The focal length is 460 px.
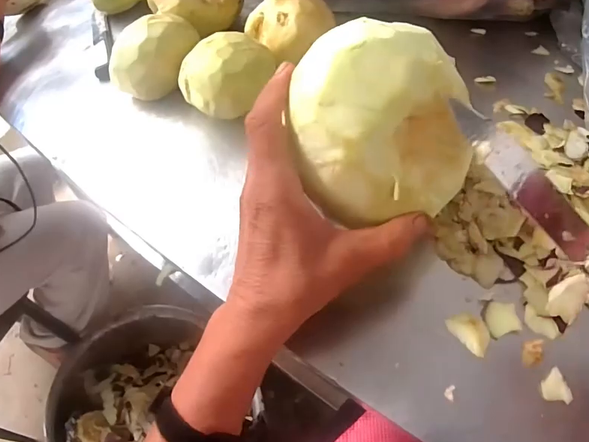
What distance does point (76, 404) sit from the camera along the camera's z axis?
1.038 metres

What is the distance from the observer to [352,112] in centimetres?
23.3

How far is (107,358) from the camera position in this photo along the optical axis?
1.057 meters

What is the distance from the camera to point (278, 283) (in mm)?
251

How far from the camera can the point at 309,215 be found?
0.825 ft

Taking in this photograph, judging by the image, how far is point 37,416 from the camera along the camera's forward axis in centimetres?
109.3

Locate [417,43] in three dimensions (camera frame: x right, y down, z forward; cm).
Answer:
(6.4, -10.0, 23.7)

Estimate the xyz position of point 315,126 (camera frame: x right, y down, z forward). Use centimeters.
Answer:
(1.0, -5.0, 24.2)

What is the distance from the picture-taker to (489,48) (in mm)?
472

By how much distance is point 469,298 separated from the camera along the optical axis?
0.290m

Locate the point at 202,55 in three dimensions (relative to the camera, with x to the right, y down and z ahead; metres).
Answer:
(-0.084, -0.149, 0.391)

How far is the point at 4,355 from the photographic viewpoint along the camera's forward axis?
48.73 inches

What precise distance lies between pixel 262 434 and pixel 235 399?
6.8 centimetres
